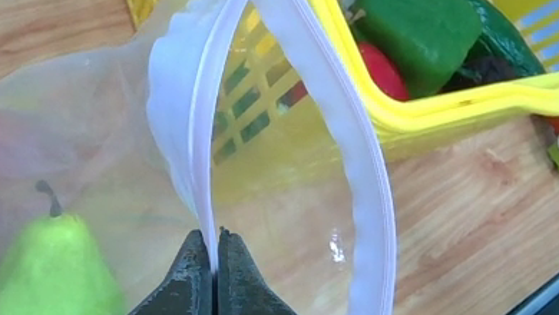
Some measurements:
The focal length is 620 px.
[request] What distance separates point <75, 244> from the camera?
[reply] 10.3 in
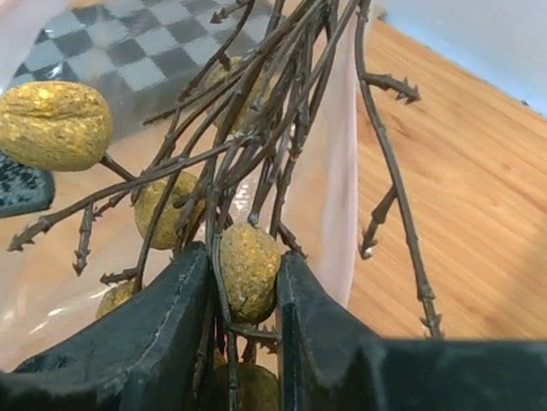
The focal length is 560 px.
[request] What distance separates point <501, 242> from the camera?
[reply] 20.3 in
